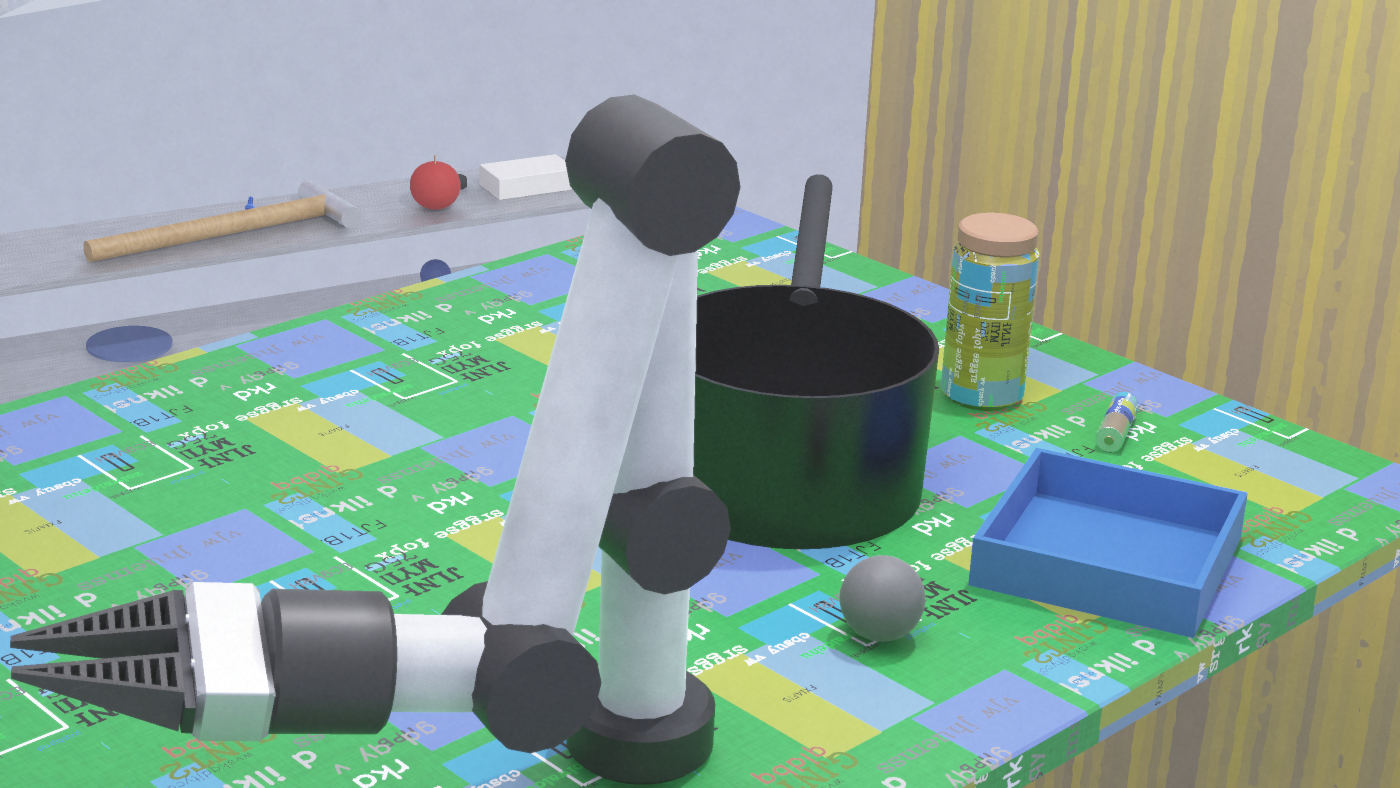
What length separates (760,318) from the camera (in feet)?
5.676

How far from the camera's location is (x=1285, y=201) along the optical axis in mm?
2036

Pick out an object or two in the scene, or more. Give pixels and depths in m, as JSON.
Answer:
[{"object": "tray", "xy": [1109, 541], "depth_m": 1.617}, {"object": "ball", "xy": [882, 598], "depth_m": 1.455}]

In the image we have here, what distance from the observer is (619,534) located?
1.265 meters

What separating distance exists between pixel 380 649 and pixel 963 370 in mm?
745

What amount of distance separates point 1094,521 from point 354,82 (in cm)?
415.0

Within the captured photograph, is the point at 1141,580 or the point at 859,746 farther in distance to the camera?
the point at 1141,580

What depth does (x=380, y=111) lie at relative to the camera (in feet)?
17.605

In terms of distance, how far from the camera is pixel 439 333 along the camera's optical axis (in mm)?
1907

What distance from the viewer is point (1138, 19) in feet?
6.882

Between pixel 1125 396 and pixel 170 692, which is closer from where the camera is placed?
pixel 170 692

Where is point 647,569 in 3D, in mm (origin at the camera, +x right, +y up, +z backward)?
(-29, -95, -1271)

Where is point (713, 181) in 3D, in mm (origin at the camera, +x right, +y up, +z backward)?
(7, 108, -1195)

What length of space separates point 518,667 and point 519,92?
4.455 metres

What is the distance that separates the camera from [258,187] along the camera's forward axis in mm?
4871

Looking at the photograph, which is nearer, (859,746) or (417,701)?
(417,701)

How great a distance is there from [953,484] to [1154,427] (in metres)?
0.199

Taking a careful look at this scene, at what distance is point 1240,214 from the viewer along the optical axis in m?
2.074
